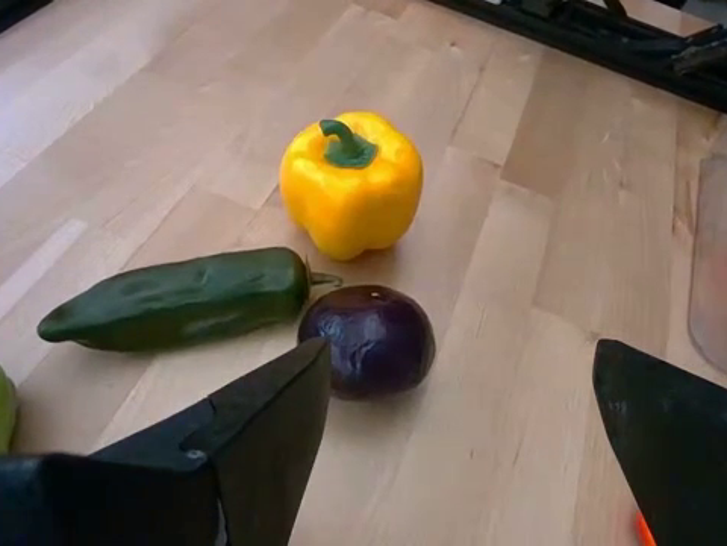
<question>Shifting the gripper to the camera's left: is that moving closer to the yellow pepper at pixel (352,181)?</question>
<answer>Yes</answer>
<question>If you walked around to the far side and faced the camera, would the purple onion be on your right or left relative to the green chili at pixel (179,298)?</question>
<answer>Left</answer>
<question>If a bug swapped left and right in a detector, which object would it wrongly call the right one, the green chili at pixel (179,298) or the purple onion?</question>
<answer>The green chili</answer>
